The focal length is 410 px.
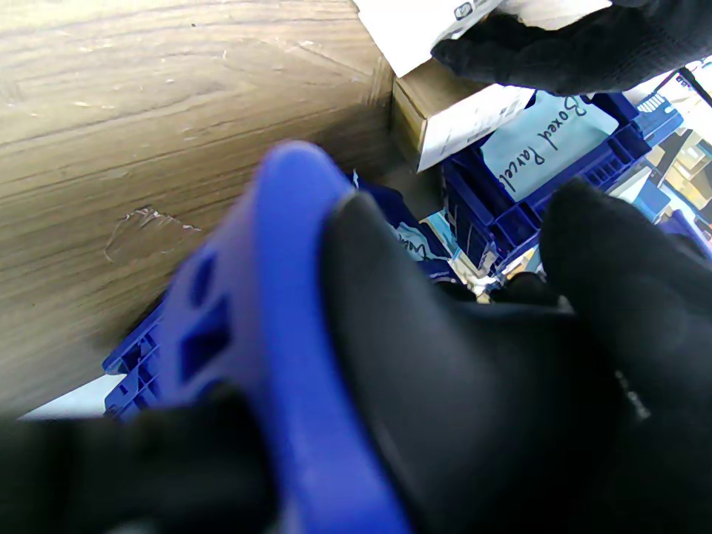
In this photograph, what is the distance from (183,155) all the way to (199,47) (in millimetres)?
71

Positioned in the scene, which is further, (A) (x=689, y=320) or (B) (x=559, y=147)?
(B) (x=559, y=147)

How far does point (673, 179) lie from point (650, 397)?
1.195 metres

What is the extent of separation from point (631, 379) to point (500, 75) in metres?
0.204

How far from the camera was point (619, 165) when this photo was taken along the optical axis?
399mm

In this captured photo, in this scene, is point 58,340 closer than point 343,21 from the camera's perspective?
No

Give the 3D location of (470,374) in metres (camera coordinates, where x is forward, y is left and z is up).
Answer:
(0.076, -0.022, -0.021)

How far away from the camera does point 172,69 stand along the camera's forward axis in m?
0.199

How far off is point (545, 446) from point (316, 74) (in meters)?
0.241

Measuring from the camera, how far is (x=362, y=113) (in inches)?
12.34

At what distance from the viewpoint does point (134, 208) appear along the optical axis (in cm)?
26.7

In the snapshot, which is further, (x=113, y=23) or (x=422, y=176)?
(x=422, y=176)

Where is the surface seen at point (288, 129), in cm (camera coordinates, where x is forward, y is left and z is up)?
(28.2, 4.4, 9.4)

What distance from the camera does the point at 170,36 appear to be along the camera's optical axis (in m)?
0.185

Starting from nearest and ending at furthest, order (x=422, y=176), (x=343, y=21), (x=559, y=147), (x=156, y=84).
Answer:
(x=156, y=84)
(x=343, y=21)
(x=559, y=147)
(x=422, y=176)

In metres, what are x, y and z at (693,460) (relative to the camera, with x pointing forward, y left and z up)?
(0.062, -0.057, -0.033)

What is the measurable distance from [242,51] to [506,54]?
0.144 meters

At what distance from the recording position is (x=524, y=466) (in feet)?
0.239

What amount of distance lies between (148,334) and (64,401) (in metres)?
0.189

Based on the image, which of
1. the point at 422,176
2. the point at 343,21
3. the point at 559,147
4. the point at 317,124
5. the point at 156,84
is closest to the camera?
the point at 156,84

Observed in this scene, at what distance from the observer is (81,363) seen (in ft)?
1.365

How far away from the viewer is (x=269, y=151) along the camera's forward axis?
291mm

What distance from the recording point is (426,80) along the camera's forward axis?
11.25 inches
